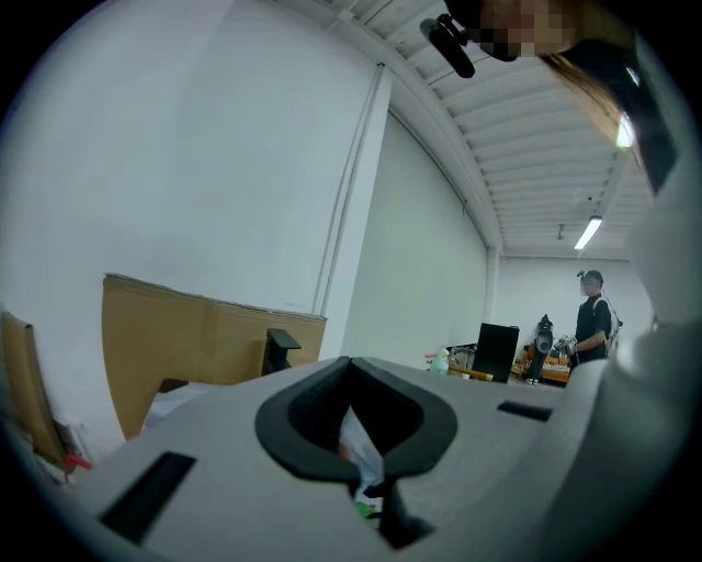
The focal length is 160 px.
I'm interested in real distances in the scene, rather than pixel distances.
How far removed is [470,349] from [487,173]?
96.07 inches

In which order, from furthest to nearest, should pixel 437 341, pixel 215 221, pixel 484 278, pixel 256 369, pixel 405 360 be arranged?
1. pixel 484 278
2. pixel 437 341
3. pixel 405 360
4. pixel 256 369
5. pixel 215 221

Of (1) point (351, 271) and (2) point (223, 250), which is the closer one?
(2) point (223, 250)

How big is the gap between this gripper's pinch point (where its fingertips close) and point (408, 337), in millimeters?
1225

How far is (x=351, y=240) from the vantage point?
0.56 metres

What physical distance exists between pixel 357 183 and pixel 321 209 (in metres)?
0.18

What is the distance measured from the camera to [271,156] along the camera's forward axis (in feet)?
1.32

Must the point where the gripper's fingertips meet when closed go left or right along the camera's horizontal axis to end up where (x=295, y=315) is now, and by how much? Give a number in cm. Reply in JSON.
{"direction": "left", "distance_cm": 16.0}

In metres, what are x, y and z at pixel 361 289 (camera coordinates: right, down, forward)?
(0.060, 0.060, 0.861)

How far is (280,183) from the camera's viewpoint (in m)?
0.43

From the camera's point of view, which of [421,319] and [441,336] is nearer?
[421,319]

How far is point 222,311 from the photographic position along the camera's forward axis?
1.086 feet

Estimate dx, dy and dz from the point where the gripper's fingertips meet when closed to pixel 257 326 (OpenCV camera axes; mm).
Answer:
(-243, 70, 267)

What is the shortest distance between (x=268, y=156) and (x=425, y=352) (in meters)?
1.73

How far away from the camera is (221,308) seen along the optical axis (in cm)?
32.9

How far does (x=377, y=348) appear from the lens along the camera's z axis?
96.8 centimetres

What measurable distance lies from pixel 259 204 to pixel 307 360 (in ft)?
1.54

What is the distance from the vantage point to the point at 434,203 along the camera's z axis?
1.39 meters

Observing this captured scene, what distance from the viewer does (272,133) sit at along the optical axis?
393 millimetres

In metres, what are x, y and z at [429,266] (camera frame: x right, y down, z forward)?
(0.677, -0.100, 1.322)

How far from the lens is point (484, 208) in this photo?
2.08 meters

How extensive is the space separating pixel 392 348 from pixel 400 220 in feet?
2.88

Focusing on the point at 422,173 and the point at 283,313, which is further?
the point at 422,173

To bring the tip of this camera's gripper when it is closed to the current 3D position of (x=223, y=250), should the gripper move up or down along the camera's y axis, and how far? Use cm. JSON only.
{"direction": "up", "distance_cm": 12.1}

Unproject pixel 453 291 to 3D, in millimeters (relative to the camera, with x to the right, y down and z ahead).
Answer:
(1203, 158, 1727)

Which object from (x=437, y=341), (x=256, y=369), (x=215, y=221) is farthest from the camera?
(x=437, y=341)

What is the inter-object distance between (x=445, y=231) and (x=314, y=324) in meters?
1.67
